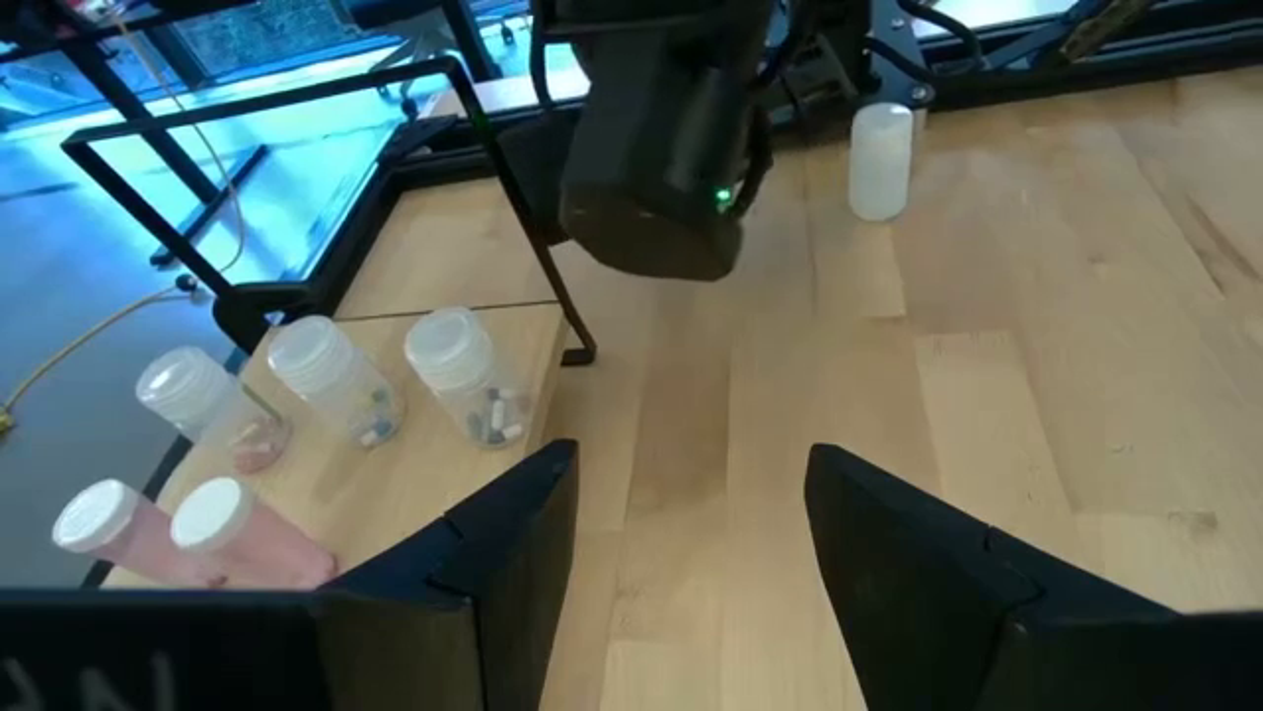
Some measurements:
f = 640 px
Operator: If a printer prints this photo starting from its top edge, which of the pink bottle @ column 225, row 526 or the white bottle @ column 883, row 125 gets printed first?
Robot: the white bottle
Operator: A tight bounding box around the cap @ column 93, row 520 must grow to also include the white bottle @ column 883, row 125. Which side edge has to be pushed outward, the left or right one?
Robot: right
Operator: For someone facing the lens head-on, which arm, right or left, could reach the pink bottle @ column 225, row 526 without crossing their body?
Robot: right
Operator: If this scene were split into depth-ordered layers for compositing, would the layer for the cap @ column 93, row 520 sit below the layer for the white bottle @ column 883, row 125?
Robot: no
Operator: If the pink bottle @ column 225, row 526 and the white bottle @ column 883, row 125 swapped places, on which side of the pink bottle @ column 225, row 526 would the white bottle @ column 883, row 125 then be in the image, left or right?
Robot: left
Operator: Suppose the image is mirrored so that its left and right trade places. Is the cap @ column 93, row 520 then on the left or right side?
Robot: right
